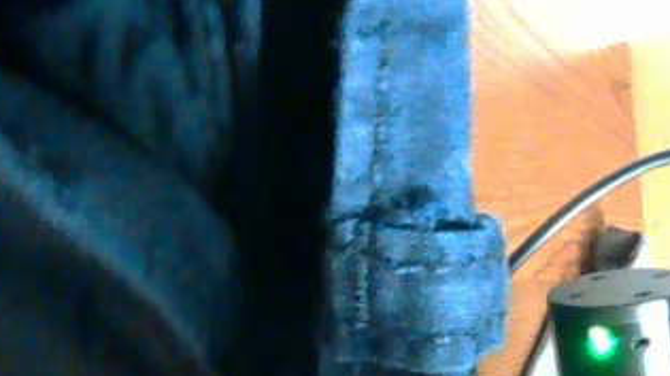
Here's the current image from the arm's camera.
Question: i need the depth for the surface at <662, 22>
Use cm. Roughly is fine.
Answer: Approx. 90 cm.

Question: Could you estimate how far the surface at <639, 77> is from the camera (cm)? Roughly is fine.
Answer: Approx. 95 cm.

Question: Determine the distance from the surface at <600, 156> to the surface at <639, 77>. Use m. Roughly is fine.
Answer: Approx. 0.20 m.

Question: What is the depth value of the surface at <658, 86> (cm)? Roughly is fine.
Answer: Approx. 93 cm.

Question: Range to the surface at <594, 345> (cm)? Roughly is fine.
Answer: Approx. 24 cm.

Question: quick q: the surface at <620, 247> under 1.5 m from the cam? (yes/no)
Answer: Yes.

